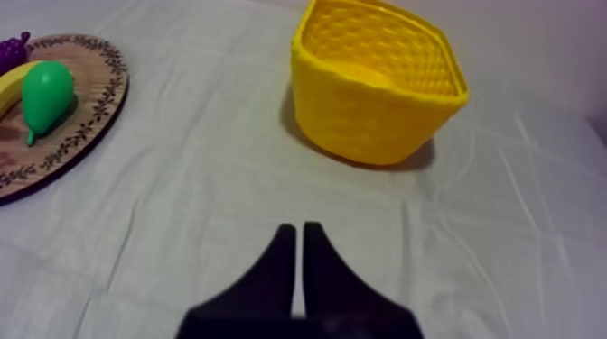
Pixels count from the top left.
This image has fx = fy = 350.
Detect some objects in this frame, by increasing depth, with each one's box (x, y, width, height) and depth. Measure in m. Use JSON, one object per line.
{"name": "green toy pear", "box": [22, 61, 52, 85], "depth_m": 0.278}
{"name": "yellow basket", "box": [291, 0, 178, 165], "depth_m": 0.317}
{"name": "round wooden tray", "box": [0, 34, 128, 171], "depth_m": 0.366}

